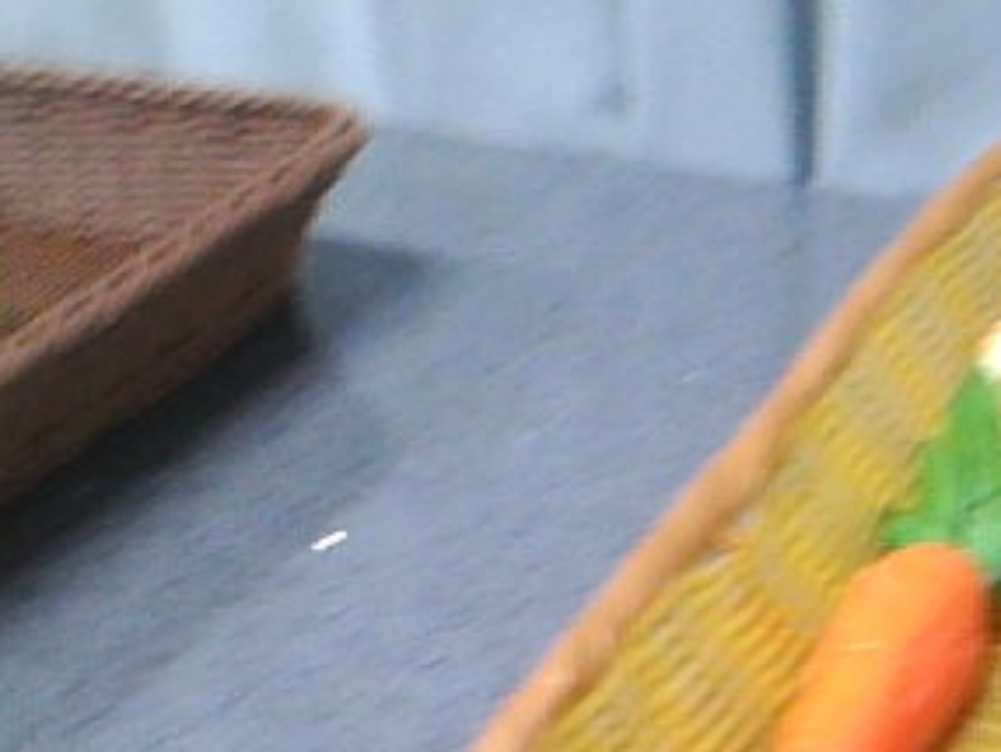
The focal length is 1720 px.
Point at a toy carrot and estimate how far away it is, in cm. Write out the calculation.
Position in the image: (894, 669)
Endpoints: (823, 630), (965, 712)
Size in pixels = sqrt((965 - 823)^2 + (712 - 630)^2) = 164 px
Real size: about 4.1 cm
Depth = focal length * real size / size in pixels = 1720 * 4.1 / 164 = 43.0 cm
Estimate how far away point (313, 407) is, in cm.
61.8
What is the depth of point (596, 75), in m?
0.804
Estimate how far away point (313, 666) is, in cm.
48.6
